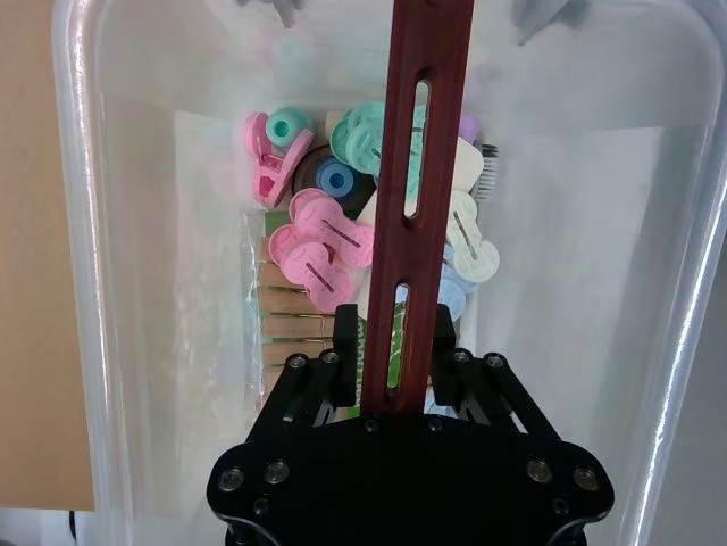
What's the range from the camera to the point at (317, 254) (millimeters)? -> 214 mm
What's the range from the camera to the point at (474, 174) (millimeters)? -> 219 mm
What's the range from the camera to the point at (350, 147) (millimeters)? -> 191 mm
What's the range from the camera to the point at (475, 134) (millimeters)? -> 227 mm
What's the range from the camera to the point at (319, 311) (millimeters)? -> 244 mm
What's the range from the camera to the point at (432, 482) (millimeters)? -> 106 mm
